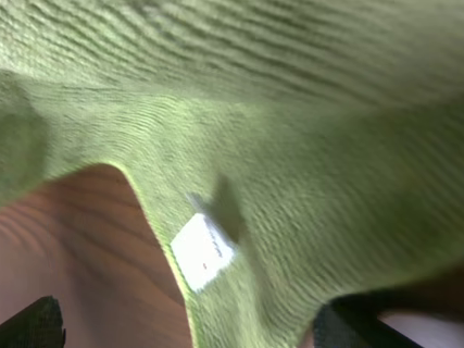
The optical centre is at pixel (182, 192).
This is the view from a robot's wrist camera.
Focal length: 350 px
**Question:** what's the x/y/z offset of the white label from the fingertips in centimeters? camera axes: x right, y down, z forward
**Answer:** 0.7, -1.4, 3.4

